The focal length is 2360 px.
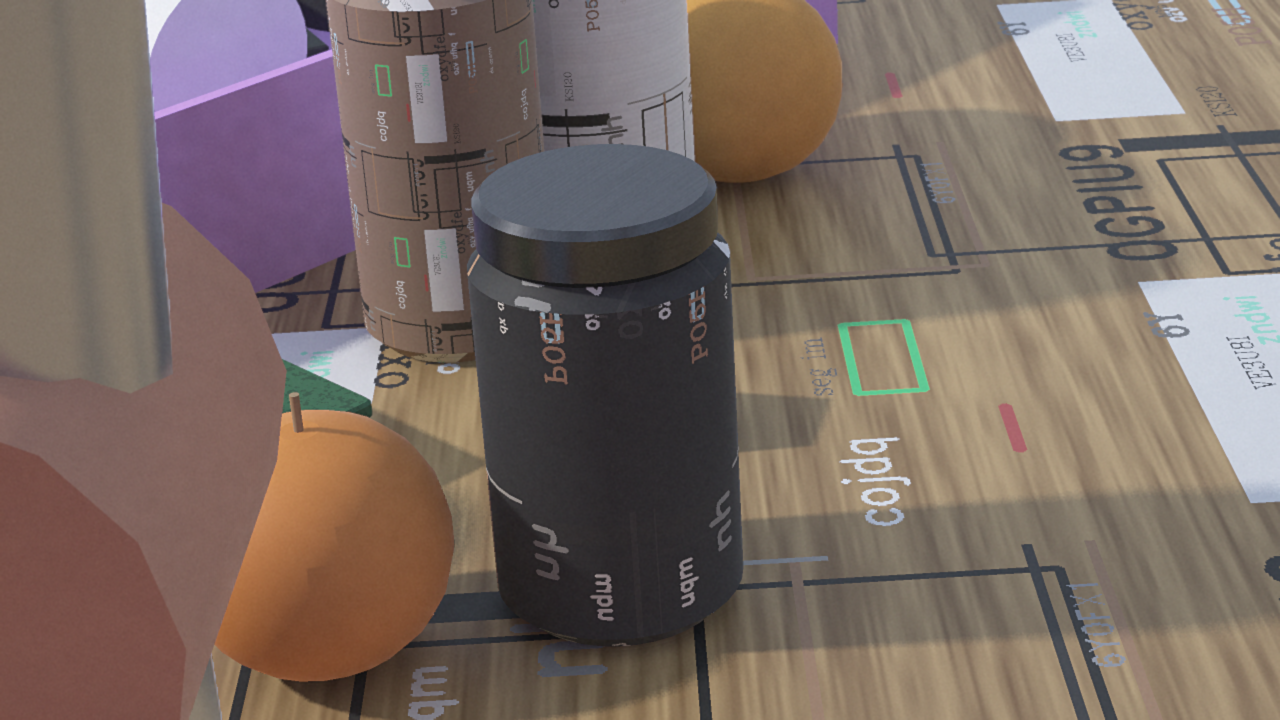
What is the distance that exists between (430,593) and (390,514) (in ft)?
0.09

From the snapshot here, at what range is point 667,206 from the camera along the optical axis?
0.58 metres

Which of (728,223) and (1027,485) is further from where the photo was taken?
(728,223)

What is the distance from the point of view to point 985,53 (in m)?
1.03

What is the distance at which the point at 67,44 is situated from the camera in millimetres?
384

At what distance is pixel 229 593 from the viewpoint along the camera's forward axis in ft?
1.48

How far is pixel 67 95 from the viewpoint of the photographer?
1.270 ft

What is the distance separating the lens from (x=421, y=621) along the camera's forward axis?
1.977ft

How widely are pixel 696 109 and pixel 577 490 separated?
0.30 meters

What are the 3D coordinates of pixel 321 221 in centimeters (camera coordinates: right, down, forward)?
(-11.5, -5.0, 85.4)

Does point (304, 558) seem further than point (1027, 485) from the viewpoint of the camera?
No

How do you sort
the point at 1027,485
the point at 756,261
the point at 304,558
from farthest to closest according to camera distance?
the point at 756,261
the point at 1027,485
the point at 304,558

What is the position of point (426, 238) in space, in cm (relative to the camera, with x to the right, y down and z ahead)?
(-6.8, -3.9, 75.5)

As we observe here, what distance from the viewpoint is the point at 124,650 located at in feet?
1.31

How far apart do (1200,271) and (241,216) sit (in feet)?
1.09

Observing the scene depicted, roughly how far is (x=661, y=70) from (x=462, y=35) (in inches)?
4.08

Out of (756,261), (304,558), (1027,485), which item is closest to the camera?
(304,558)

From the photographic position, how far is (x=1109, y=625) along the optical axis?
0.62 meters

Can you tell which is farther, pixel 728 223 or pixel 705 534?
pixel 728 223

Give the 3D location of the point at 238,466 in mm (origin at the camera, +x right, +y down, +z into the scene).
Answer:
(-76, 20, 448)

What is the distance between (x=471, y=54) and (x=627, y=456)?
19.0 cm

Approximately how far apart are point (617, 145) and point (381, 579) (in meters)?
0.13

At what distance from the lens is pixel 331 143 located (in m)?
0.85
